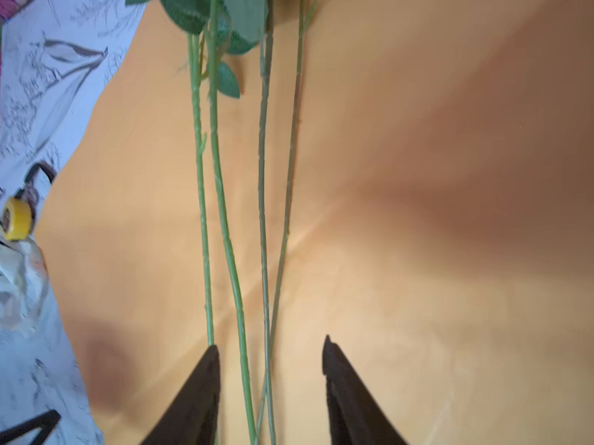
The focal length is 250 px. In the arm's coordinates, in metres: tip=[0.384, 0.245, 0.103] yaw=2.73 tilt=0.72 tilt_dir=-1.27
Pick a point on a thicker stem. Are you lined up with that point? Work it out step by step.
Thicker stem: at (211, 26)
Where the gripper would land if it went straight down: (333, 300)
Error right in the image: about -0.065 m
Error up in the image: about 0.174 m
Image right, in the arm's axes = (cos(yaw), sin(yaw)) = (cos(2.73), sin(2.73)) = (-0.916, 0.400)
Image up, in the arm's axes = (-sin(yaw), cos(yaw)) = (-0.400, -0.916)
Move = error right * image right + error up * image up = -0.065 * (-0.916, 0.400) + 0.174 * (-0.400, -0.916) = (-0.010, -0.185) m
Goal = tip + move = (0.384, 0.245) + (-0.010, -0.185) = (0.374, 0.060) m
Length of the move = sqrt((-0.010)^2 + (-0.185)^2) = 0.185 m
Lined up (within 0.02 m)? 0.185 >= 0.02, so no
